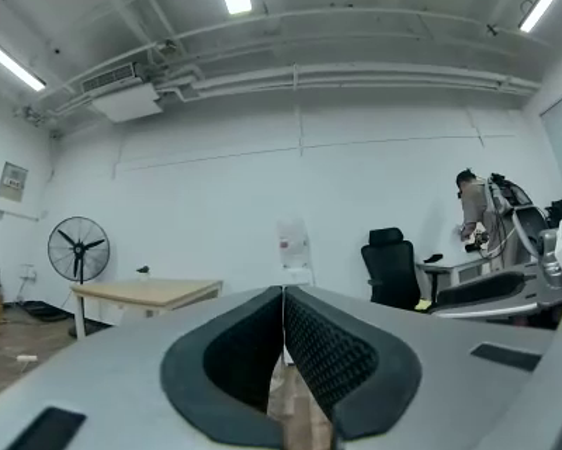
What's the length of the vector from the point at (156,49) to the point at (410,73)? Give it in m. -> Around 2.90 meters.
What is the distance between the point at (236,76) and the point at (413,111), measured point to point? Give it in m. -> I get 2.19 meters.
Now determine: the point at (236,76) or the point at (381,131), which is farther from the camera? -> The point at (381,131) is the farther one.
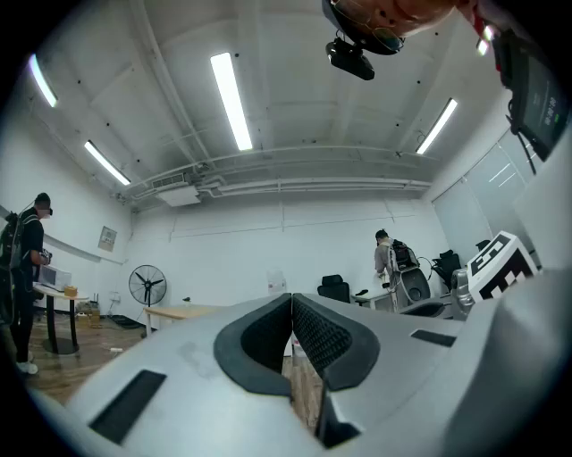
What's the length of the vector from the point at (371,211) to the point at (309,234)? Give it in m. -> Around 1.51 meters.
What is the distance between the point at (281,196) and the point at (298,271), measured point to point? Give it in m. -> I get 1.57 meters.
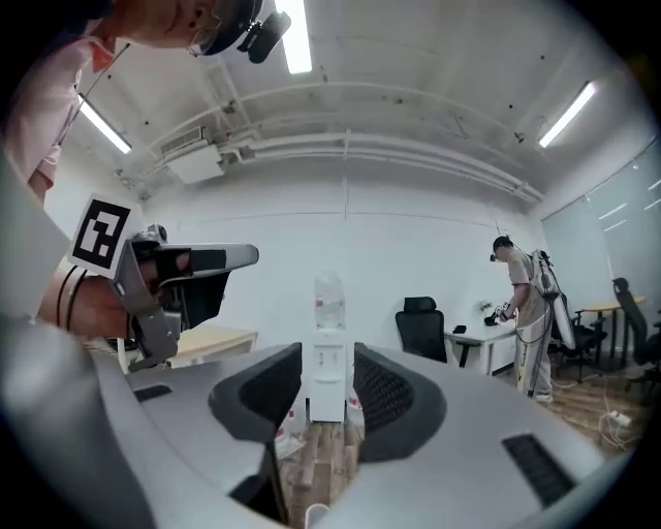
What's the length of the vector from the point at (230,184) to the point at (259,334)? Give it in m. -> Around 2.19 meters.
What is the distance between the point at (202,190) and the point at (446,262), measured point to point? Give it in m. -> I get 3.71 meters.
